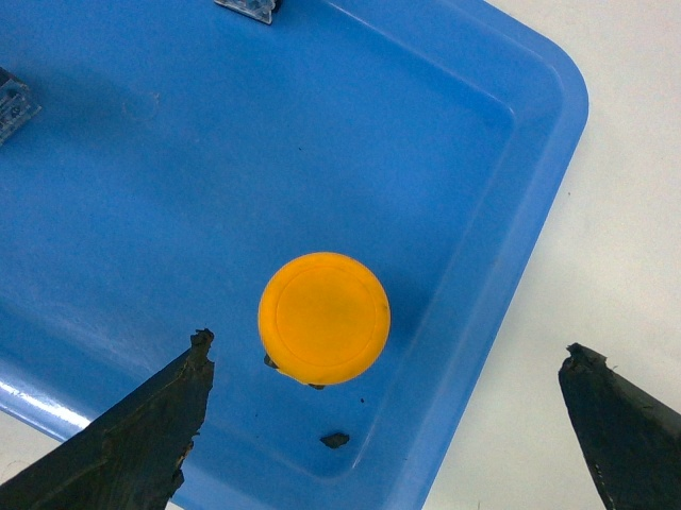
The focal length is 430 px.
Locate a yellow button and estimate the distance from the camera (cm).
(324, 317), 12 centimeters
